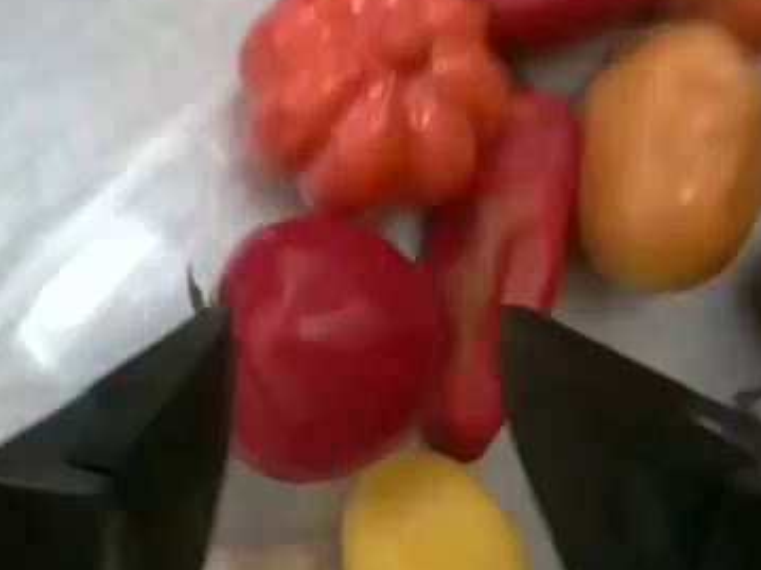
Report the horizontal and vertical correction that brings the gripper in line with the red round fruit.
[A] 0.004 m left and 0.025 m down
[B] 0.004 m left and 0.025 m up
=> [A]
Question for the scene: gripper goes 0.023 m ahead in its facing direction — is the red round fruit still beyond it?
[A] No
[B] Yes
=> [B]
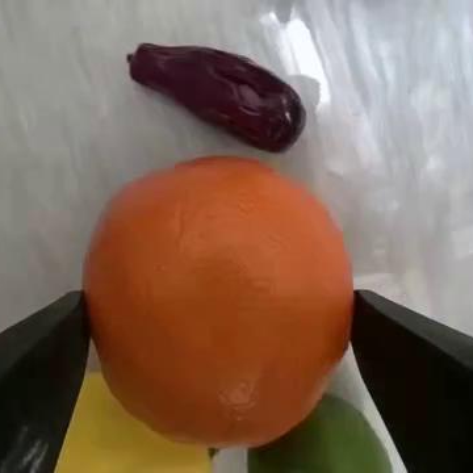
Question for the scene: gripper goes 0.02 m ahead in its facing direction — is the small dark purple eggplant still beyond it?
[A] Yes
[B] No
=> [A]
